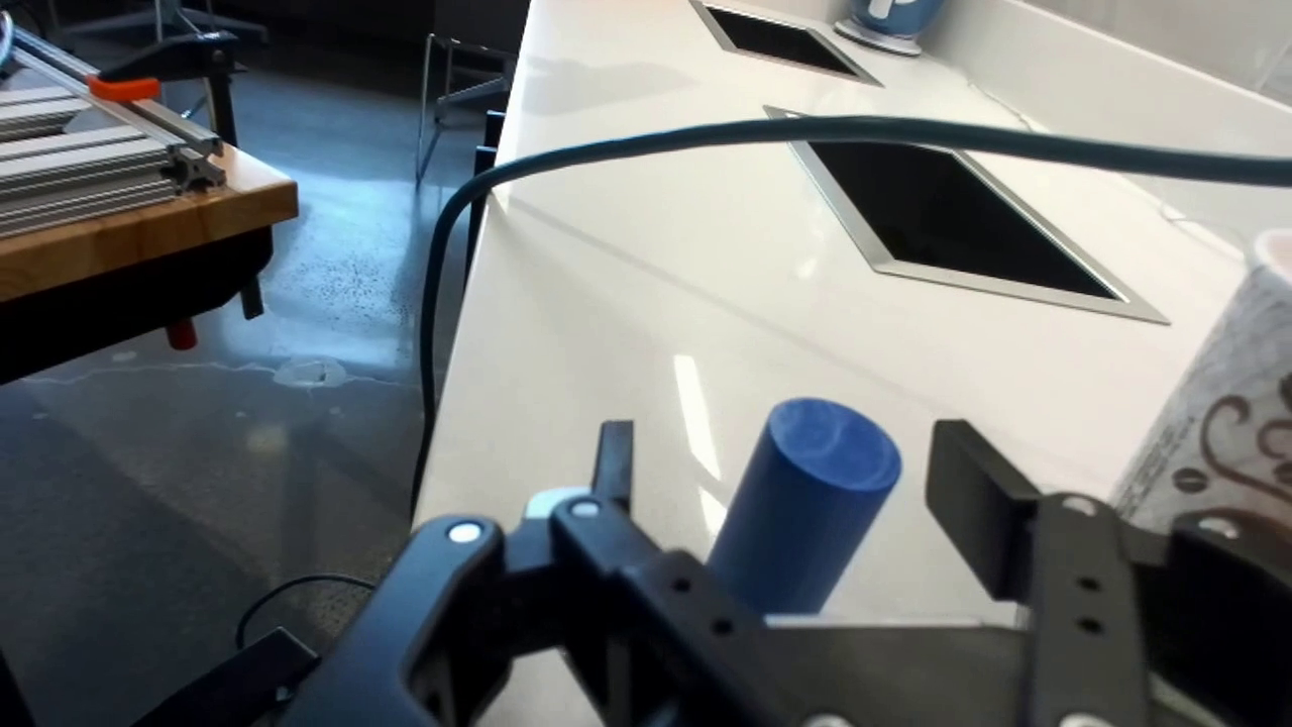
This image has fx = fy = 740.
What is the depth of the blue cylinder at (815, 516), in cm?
14.3
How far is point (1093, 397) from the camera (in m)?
0.320
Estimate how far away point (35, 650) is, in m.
0.878
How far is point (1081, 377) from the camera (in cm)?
33.3
